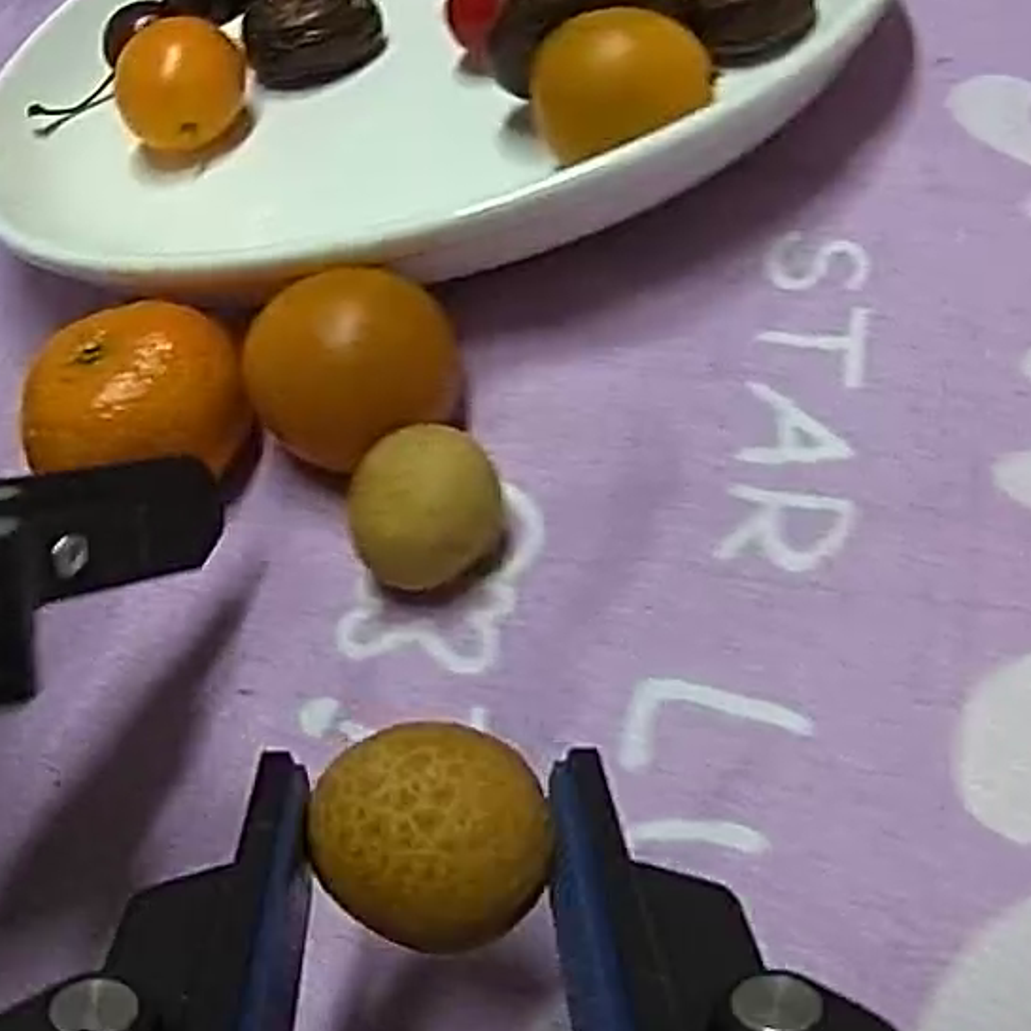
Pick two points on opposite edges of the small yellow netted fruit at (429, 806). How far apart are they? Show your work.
Actual size ≈ 2.3 cm
Edge pixels: (429, 724), (429, 952)
Size in the image = 952 - 724 = 228 px
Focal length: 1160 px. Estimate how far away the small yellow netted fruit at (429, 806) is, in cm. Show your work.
Distance = focal length * actual size / size in the image = 1160 * 2.3 / 228 = 11.7 cm
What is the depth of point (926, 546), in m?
0.164
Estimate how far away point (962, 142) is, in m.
0.224
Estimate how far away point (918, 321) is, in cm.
19.5
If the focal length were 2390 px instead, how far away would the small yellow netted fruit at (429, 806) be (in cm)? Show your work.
Distance = focal length * actual size / size in the image = 2390 * 2.3 / 228 = 24.1 cm
